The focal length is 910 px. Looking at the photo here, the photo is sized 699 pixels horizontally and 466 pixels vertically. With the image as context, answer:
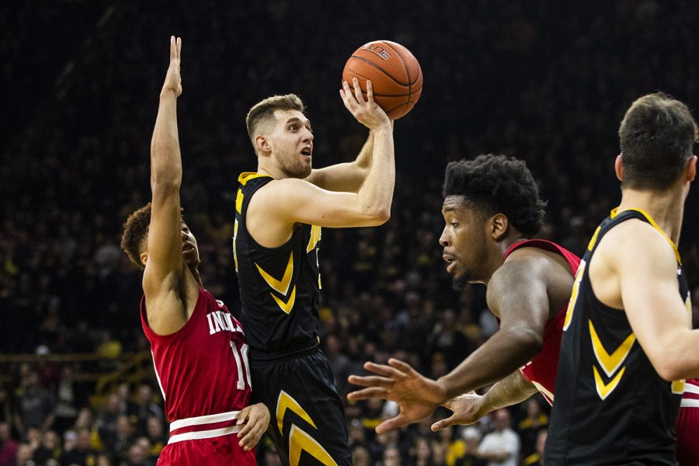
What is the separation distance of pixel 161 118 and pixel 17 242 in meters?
11.5

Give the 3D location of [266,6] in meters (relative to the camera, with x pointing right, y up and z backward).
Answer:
(-1.84, 5.04, -20.30)

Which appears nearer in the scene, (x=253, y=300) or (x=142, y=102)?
(x=253, y=300)

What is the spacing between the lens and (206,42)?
19.5 metres

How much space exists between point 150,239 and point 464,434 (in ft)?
22.6

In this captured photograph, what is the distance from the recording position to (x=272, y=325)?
423 cm

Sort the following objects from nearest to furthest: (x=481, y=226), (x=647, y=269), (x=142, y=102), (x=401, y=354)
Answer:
1. (x=647, y=269)
2. (x=481, y=226)
3. (x=401, y=354)
4. (x=142, y=102)

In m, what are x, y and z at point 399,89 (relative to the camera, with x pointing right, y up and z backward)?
(0.24, 0.69, -4.41)

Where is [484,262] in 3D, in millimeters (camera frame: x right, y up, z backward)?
(521, -113, -3525)

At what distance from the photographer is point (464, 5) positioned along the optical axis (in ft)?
63.9

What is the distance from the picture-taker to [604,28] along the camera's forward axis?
17.6 metres

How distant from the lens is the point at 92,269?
553 inches

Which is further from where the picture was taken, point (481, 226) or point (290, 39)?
point (290, 39)

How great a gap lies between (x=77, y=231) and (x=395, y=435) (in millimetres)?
7392

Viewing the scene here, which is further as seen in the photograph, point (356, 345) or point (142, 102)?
point (142, 102)

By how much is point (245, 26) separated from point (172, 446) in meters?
16.7

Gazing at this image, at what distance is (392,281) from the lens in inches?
532

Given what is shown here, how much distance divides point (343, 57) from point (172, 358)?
15794mm

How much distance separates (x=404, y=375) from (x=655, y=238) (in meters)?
0.81

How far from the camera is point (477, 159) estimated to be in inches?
150

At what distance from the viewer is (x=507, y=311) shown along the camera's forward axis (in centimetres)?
287

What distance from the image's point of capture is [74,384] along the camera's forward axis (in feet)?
42.5

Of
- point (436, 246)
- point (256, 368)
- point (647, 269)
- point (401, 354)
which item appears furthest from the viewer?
point (436, 246)
